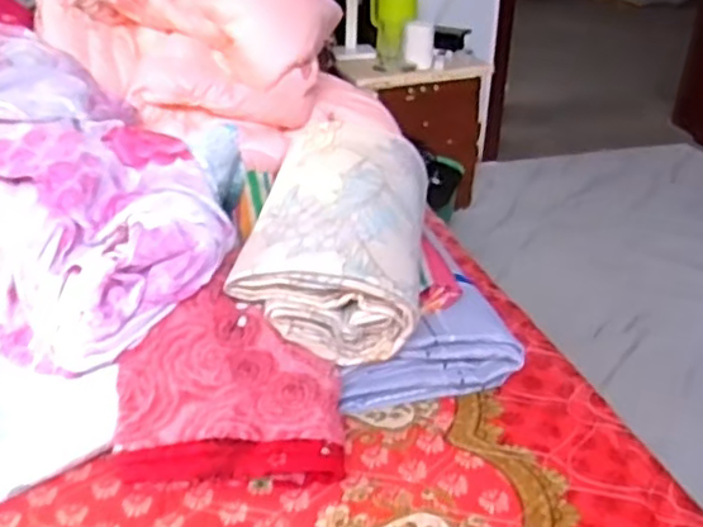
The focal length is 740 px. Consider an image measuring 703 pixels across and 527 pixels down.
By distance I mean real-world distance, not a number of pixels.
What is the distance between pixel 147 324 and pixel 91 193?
31.4 centimetres

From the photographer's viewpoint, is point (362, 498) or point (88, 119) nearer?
point (362, 498)

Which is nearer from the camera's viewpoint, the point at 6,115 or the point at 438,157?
the point at 6,115

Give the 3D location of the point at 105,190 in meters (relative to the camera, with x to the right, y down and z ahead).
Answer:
(-0.374, -0.111, 1.103)

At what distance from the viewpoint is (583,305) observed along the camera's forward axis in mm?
2216

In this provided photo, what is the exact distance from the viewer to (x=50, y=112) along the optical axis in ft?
3.823

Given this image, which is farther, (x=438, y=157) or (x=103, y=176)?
(x=438, y=157)

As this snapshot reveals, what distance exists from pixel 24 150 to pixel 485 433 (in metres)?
0.771

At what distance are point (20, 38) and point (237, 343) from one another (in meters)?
0.975

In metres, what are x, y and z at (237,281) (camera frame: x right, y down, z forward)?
(-0.136, 0.022, 0.875)

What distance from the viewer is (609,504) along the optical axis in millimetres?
783

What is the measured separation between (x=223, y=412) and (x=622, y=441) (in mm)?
461

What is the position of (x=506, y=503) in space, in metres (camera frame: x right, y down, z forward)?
(0.160, 0.250, 0.775)

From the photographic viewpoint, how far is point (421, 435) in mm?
872

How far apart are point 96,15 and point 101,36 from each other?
4.5 cm

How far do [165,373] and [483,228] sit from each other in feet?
6.647

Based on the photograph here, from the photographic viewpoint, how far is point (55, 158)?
1064 mm

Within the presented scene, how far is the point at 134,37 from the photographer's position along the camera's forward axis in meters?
1.757

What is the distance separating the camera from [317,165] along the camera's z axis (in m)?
1.024

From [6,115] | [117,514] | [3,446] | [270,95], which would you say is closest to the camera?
[117,514]

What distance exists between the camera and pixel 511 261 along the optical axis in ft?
8.191

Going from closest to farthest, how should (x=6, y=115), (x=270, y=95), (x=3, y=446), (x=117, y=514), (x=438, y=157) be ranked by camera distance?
1. (x=117, y=514)
2. (x=3, y=446)
3. (x=6, y=115)
4. (x=270, y=95)
5. (x=438, y=157)

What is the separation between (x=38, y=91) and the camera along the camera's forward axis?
126.2 cm
